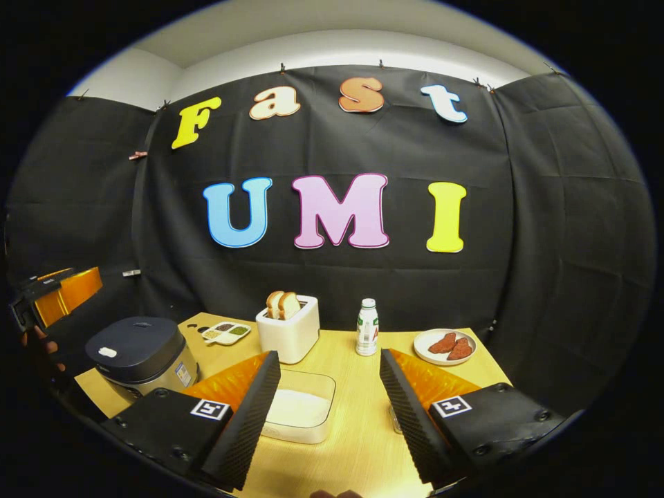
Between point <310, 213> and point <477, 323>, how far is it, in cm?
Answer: 93.6cm.
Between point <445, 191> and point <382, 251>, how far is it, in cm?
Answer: 38.9cm.
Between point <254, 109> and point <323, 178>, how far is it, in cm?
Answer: 53.8cm.
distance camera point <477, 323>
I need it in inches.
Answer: 32.2in.
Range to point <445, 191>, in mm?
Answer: 786mm.
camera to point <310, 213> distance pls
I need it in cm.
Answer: 83.2cm.
